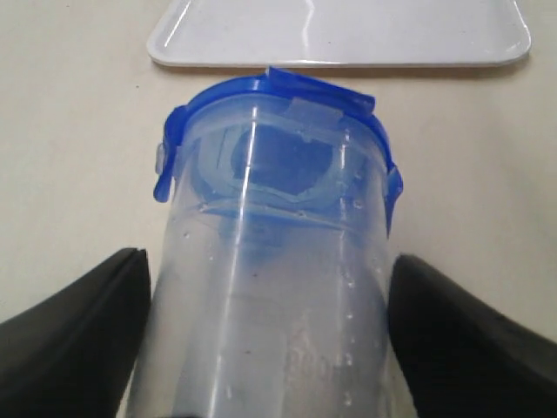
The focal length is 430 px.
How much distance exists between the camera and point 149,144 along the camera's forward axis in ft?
0.85

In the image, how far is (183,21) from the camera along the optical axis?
1.116ft

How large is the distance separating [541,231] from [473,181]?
0.122 ft

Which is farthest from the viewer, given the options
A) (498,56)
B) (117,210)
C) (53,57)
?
(53,57)

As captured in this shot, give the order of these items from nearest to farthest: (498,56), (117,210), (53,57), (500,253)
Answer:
1. (500,253)
2. (117,210)
3. (498,56)
4. (53,57)

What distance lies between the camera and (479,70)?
0.27m

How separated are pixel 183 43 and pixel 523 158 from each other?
9.35 inches

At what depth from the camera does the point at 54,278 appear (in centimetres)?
20.4

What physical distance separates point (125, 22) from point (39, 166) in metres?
0.16

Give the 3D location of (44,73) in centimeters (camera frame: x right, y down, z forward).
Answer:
(-17.1, -8.6, 32.0)

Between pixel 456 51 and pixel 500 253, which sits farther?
pixel 456 51

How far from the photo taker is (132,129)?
269mm

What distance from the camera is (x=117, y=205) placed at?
0.755 ft

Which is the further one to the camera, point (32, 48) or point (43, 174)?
point (32, 48)

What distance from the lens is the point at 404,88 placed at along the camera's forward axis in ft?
0.88

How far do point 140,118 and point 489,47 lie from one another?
9.05 inches

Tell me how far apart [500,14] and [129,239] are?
0.29 meters

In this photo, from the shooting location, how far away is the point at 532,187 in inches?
8.26

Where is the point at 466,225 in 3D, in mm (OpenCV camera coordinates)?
(88, 17, 200)

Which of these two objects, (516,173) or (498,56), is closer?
(516,173)

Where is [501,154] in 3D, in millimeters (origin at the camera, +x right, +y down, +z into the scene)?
(117, -18, 225)

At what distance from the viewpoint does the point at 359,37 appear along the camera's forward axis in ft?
0.98

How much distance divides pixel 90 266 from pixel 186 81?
145 millimetres
